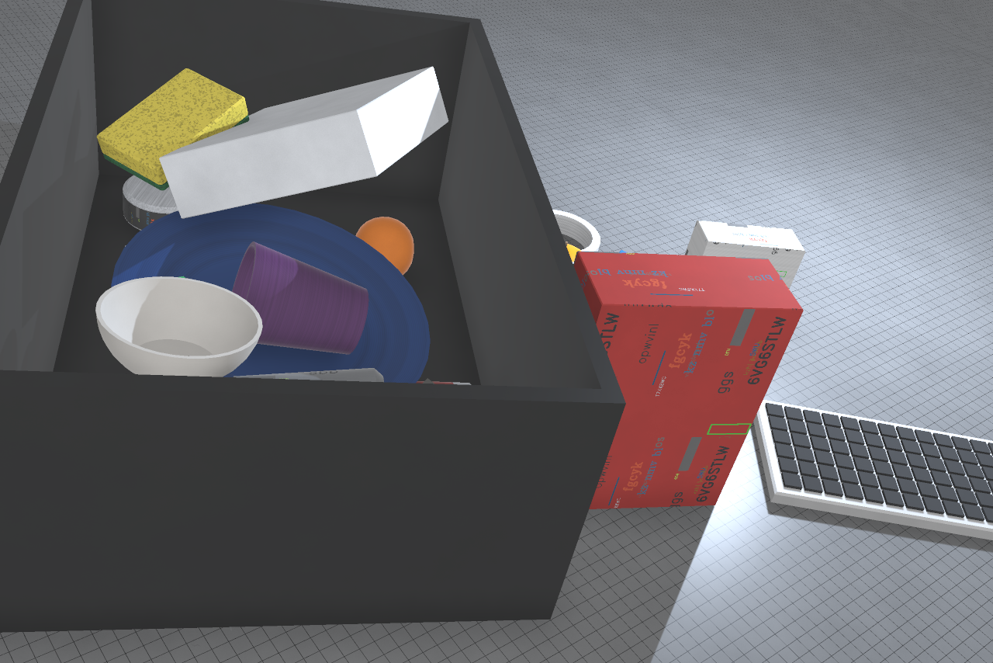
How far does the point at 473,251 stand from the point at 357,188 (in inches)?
9.08

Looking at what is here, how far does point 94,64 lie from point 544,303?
0.574 m

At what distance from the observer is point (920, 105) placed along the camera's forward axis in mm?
1779

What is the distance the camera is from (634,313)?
76.9 centimetres

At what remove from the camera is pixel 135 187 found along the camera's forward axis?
42.66 inches

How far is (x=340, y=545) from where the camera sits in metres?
0.710

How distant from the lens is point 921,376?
1149mm

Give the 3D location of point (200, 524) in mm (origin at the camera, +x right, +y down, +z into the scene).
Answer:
(-188, 122, 675)

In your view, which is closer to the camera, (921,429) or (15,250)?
(15,250)

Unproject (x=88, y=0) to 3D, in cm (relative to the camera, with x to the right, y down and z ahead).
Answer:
(-38.9, -31.5, 101.4)

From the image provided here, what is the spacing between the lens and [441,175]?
4.019 feet

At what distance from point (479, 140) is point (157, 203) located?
1.080ft

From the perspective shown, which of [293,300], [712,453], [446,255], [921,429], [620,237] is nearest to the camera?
[293,300]

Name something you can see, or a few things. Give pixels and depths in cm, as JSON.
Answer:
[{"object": "box", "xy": [307, 144], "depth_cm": 85.5}, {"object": "sponge", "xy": [171, 124], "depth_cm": 94.1}]

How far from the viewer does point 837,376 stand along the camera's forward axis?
3.678ft

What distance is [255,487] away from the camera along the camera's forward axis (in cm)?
66.2

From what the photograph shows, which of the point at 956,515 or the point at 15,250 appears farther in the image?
the point at 956,515

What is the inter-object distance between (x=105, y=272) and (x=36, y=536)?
41.8 centimetres
